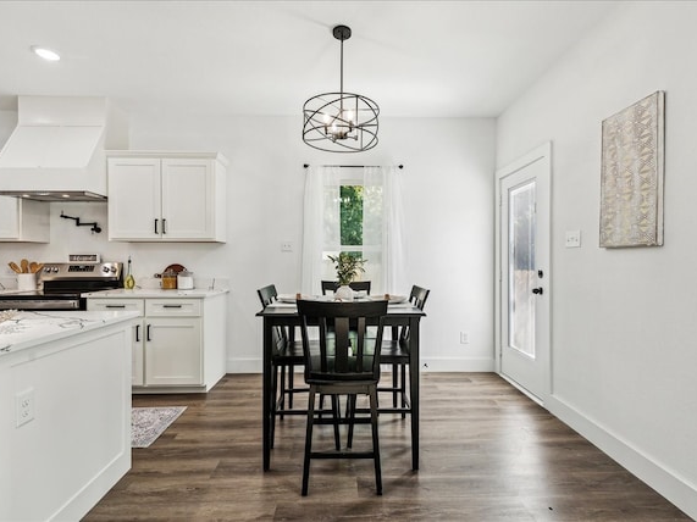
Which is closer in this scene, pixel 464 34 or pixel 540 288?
pixel 464 34

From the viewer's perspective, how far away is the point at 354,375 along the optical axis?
221cm

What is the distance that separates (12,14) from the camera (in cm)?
264

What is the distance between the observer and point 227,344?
174 inches

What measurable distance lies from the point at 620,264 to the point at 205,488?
2.69 meters

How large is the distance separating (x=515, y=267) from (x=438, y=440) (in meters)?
2.03

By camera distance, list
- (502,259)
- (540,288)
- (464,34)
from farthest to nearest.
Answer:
(502,259) > (540,288) > (464,34)

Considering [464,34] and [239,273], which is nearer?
[464,34]

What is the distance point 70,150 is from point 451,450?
162 inches

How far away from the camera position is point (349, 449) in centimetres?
259

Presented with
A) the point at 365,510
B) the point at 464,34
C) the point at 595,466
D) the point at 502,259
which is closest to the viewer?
the point at 365,510

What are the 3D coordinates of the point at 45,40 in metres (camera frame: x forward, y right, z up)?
(2.96, -2.15, 1.57)

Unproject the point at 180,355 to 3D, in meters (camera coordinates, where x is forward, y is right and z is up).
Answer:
(3.77, -1.53, -0.86)

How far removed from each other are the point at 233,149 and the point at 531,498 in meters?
4.00

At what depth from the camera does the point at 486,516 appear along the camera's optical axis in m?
1.94

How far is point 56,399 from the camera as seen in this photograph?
172cm

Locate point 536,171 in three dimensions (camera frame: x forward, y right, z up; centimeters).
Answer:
(352, 161, 77)

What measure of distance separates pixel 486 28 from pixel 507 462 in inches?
110

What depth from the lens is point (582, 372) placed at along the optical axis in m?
2.85

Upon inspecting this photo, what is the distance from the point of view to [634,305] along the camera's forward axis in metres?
2.34

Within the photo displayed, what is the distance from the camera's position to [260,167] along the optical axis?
445 centimetres

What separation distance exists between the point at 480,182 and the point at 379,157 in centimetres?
114

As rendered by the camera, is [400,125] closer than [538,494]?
No
